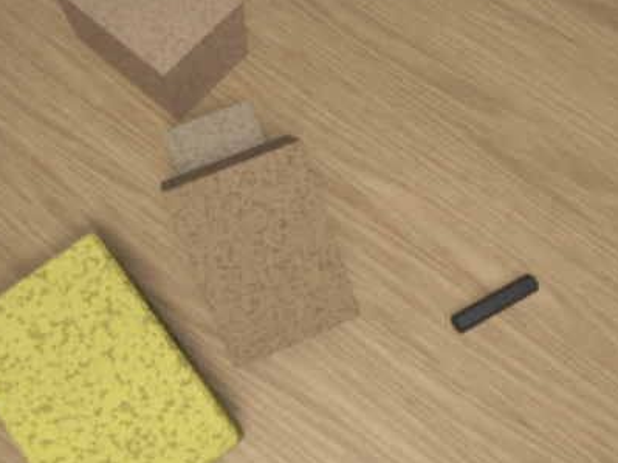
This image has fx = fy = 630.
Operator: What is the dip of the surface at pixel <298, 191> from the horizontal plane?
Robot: Roughly 32 degrees
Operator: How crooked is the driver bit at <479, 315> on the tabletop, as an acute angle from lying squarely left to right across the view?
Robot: Roughly 28 degrees
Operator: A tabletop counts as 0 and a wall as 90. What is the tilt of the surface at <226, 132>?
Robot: Roughly 0 degrees
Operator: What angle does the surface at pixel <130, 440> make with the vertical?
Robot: Roughly 90 degrees
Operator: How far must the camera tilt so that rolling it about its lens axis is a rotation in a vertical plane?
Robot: Roughly 74 degrees
